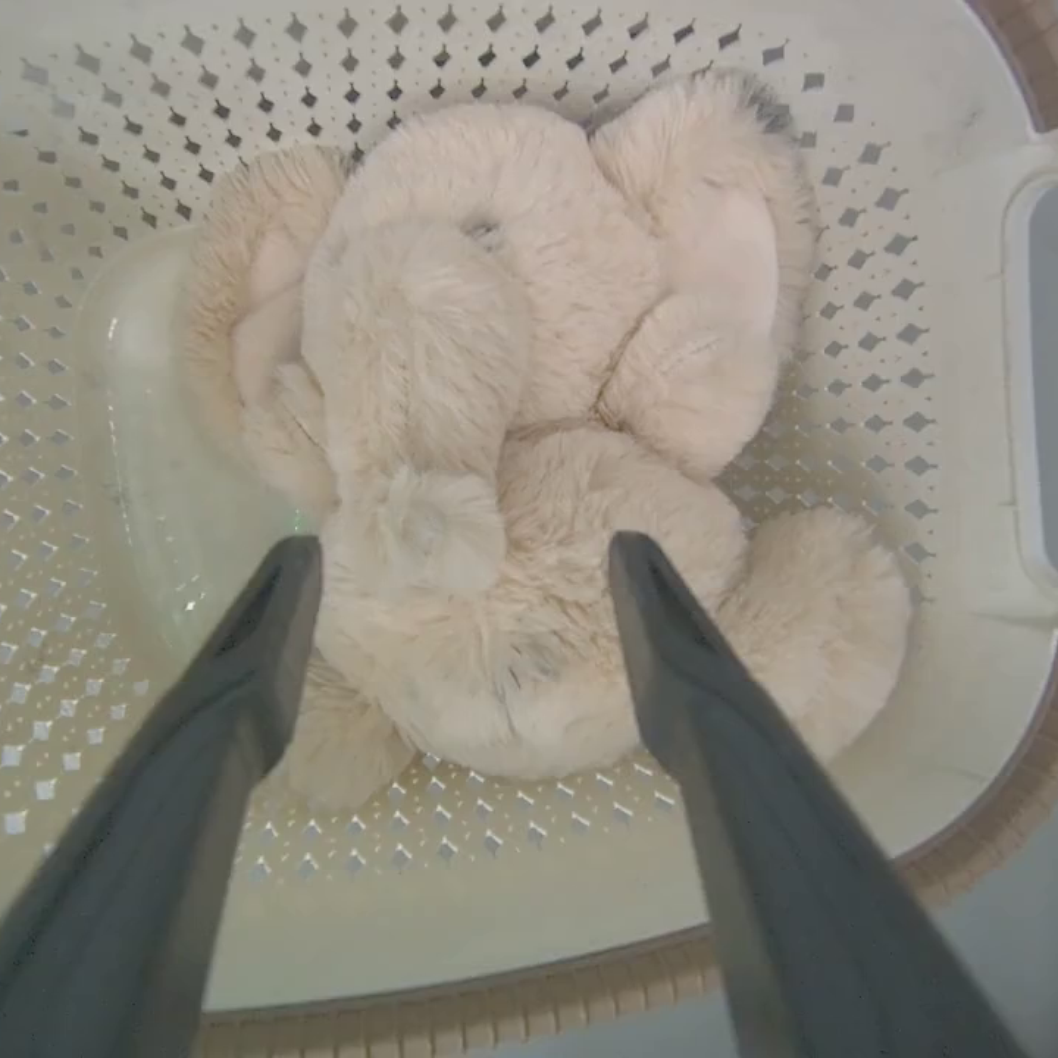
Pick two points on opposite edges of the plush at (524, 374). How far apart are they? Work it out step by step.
True span ≈ 19.0 cm
Opposite edges: (466, 106), (609, 763)
Apparent span = √((609 − 466)² + (763 − 106)²) = 672 px
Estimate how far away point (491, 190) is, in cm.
19.1
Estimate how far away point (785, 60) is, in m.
0.18
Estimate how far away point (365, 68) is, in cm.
19.2
